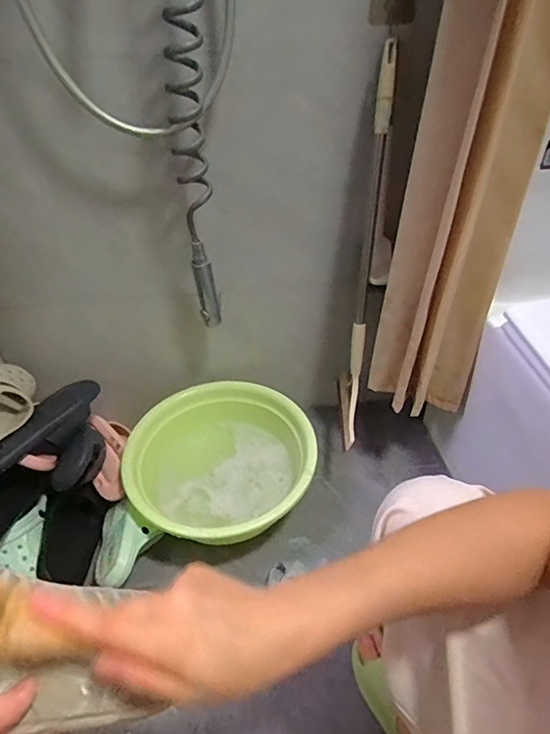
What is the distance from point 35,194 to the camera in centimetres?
80.4

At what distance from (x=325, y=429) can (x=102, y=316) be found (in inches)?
22.15

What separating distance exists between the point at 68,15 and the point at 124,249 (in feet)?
1.152

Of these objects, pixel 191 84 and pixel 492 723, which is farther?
pixel 191 84

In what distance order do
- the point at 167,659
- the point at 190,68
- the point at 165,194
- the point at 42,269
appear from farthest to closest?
the point at 42,269, the point at 165,194, the point at 190,68, the point at 167,659

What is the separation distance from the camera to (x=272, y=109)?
2.520 feet

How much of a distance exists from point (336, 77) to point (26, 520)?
2.985ft

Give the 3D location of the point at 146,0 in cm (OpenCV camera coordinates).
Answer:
(-16.4, -46.6, 60.4)

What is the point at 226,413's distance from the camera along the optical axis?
105.6 centimetres

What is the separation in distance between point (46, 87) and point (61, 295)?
0.374 metres

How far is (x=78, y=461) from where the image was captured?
880 millimetres

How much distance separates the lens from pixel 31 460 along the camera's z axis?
83.0 cm

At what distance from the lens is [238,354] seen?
1.045m

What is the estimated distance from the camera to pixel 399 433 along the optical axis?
3.475ft

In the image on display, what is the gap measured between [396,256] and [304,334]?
0.323 m

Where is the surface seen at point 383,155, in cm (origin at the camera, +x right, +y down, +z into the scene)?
(17.3, -33.9, 76.0)

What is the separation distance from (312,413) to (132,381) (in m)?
0.422

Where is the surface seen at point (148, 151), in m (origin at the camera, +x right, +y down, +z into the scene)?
(-0.200, -0.341, 0.752)

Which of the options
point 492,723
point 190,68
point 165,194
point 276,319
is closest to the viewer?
point 492,723

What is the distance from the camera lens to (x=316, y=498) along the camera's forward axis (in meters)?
0.987

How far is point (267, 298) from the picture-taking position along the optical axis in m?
0.999

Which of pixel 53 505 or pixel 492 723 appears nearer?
pixel 492 723

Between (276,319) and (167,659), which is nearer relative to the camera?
(167,659)
